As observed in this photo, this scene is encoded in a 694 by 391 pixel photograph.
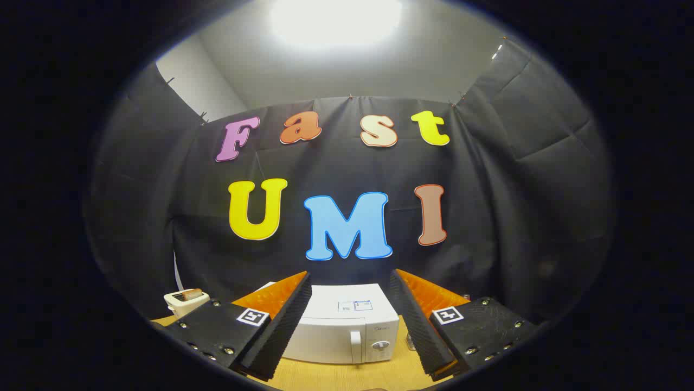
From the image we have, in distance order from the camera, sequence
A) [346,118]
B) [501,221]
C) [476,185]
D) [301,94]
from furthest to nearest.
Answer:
[301,94] → [346,118] → [476,185] → [501,221]

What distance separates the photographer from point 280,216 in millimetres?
667

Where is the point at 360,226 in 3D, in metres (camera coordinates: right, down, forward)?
(0.033, 0.105, 0.666)

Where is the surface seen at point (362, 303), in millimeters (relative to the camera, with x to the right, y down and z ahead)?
(28, 298, 389)

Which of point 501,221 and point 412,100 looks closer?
point 501,221

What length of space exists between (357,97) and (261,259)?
42.84 inches

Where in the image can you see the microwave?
(347,325)

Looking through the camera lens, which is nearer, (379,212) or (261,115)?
(379,212)

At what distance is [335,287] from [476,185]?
80.8 cm

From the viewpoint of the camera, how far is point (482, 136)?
69.2 centimetres

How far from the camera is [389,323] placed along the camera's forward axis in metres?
0.274

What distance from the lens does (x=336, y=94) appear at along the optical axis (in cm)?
185.3

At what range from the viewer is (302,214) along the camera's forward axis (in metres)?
0.673

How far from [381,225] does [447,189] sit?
0.370m

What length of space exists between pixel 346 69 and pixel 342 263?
7.153 ft

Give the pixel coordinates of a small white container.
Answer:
(185,300)

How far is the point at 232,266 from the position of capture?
0.596 meters

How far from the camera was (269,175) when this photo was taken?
720 mm

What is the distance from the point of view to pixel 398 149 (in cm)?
77.5
